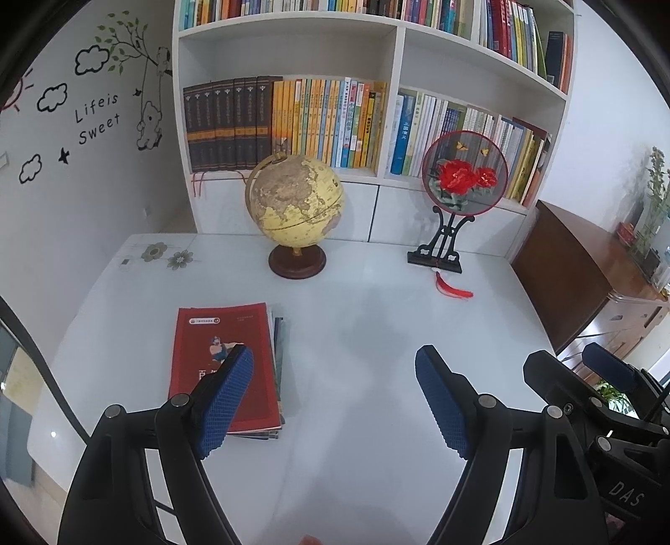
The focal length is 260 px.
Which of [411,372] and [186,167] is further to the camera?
[186,167]

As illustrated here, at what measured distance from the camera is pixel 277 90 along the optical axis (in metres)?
0.464

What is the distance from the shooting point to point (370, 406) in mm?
384

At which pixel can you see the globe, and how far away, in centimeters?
(300, 201), 42.6 centimeters

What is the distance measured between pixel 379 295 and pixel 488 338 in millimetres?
274

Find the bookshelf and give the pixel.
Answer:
[393, 50]

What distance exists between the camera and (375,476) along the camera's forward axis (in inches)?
11.70

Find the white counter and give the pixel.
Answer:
(377, 335)

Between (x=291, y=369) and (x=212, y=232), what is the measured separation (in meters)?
0.479

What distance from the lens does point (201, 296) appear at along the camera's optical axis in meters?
0.521

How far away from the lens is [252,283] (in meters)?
0.562

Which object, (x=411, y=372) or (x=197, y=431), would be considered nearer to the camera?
(x=197, y=431)

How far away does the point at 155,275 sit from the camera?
0.553 meters

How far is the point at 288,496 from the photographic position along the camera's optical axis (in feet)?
0.873

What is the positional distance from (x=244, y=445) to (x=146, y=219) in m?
2.094

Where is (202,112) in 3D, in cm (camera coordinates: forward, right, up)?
(45.5, -30.4, 39.2)

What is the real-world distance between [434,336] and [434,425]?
0.190 m

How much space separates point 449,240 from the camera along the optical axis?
0.626m

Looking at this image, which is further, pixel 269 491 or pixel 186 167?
pixel 186 167

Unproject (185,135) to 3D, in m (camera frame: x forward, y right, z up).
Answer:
(0.487, -0.361, 0.353)
